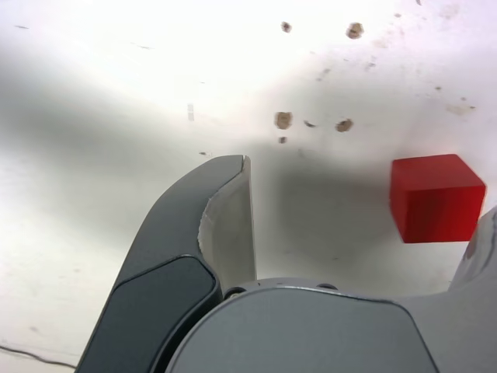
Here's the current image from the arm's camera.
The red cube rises 4.1 cm from the table.
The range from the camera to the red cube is 17.1 cm.
